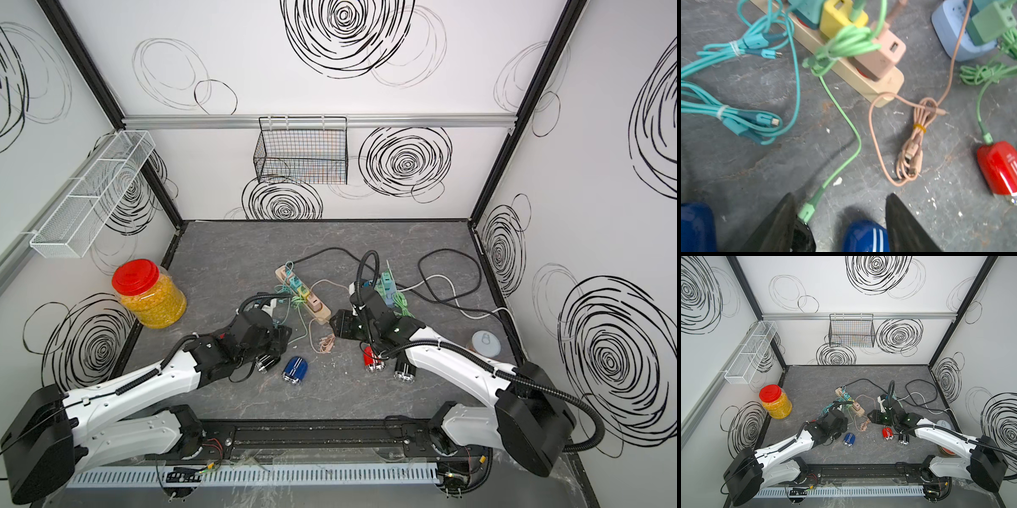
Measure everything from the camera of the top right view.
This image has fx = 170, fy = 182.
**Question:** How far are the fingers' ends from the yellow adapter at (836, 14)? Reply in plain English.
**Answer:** The yellow adapter at (836, 14) lies roughly 13.8 centimetres from the fingertips.

